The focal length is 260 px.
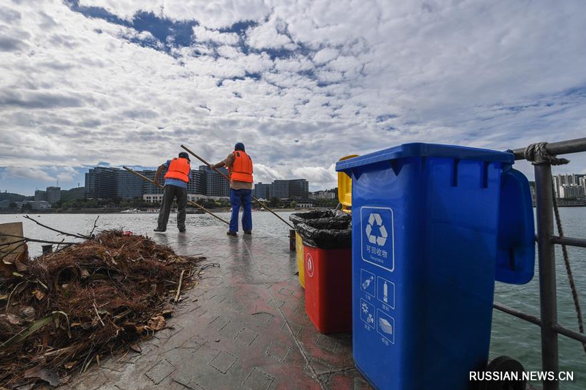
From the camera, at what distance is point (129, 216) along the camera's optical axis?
52.7 ft

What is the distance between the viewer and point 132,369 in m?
1.73

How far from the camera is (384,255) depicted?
59.9 inches

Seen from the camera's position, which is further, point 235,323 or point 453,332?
point 235,323

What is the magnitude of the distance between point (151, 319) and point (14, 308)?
3.64 ft

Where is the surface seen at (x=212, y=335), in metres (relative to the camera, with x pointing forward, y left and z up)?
(2.15, 0.67, -1.16)

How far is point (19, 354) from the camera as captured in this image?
1.78 meters

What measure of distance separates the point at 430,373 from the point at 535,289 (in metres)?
5.70

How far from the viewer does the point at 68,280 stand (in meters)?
2.63

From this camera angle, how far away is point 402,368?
140 cm

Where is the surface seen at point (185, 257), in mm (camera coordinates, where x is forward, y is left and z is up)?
(4365, 1801, -1054)

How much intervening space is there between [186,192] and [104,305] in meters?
5.82

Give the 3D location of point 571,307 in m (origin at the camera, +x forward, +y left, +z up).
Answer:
(4.75, -4.94, -1.99)

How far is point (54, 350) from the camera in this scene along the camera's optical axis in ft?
5.99

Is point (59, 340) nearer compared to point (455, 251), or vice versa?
point (455, 251)

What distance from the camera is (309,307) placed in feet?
8.21

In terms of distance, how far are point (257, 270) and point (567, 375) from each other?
3.49m

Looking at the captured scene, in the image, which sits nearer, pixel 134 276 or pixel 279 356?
pixel 279 356

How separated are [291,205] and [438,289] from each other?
37.8 metres

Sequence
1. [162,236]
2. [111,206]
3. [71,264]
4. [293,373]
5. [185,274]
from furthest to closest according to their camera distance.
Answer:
[111,206] → [162,236] → [185,274] → [71,264] → [293,373]

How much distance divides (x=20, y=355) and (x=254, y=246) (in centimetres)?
407

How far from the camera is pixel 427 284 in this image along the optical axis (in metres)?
1.37

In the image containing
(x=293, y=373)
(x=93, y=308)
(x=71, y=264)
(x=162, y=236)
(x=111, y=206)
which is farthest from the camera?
(x=111, y=206)
